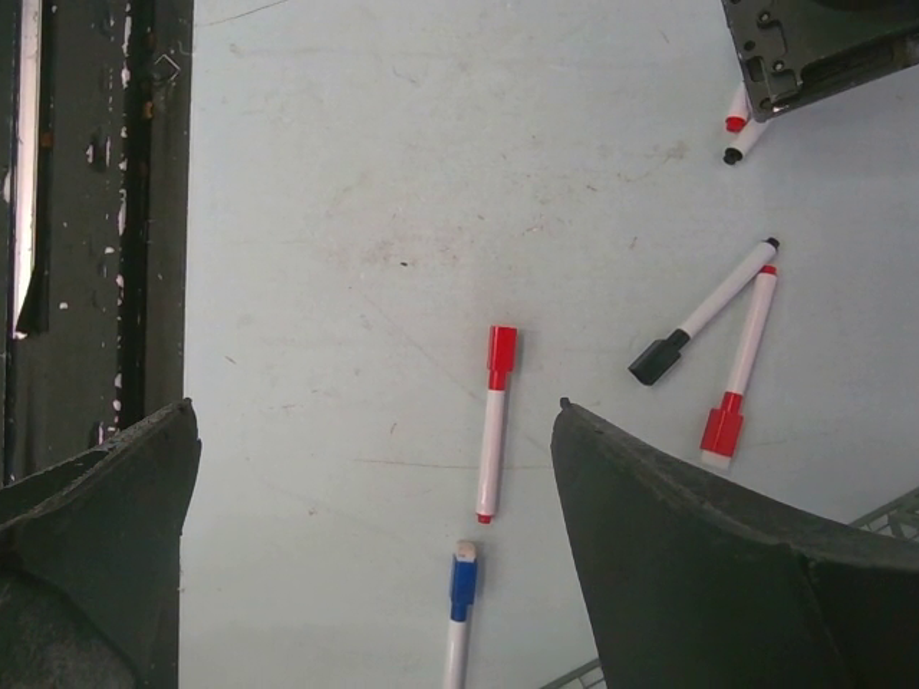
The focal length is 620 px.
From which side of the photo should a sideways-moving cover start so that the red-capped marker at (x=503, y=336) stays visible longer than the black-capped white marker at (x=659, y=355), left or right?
Right
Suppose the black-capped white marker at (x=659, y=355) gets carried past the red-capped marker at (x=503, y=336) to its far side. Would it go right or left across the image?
Left
